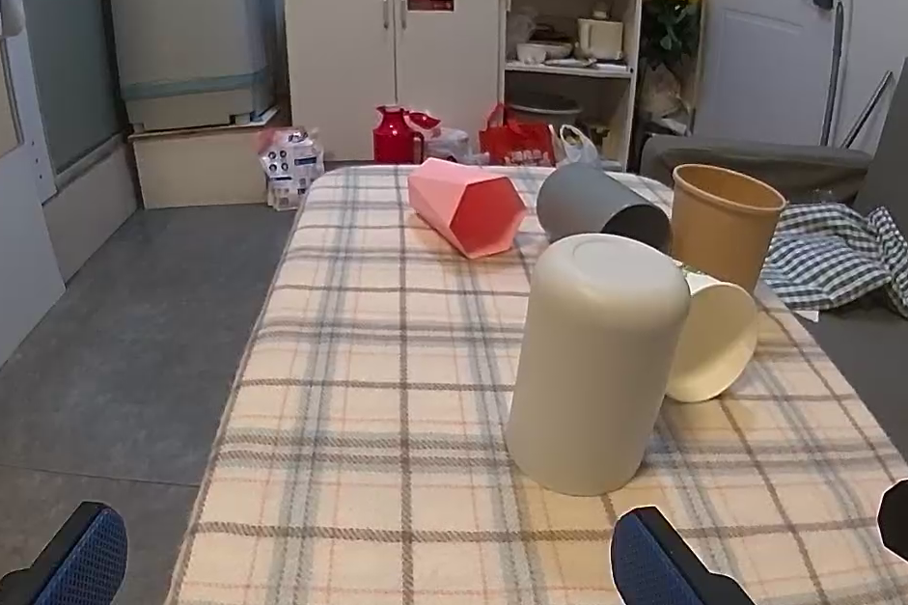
> Would a robot that believes the pink hexagonal cup at (x=477, y=209) is further right than the brown paper cup at (x=724, y=213) in this view be mistaken?
yes
> Switching this landscape shot to portrait by rotating it 90 degrees to the left, is the white paper cup at (x=718, y=340) above or below the pink hexagonal cup at (x=477, y=209)?
above
> Does the white paper cup at (x=718, y=340) come after or before the image centre in a left-to-right scan?
after
> Suppose a robot drags the brown paper cup at (x=724, y=213) a little to the right. Relative to the image, is that away from the centre or toward the centre?
away from the centre
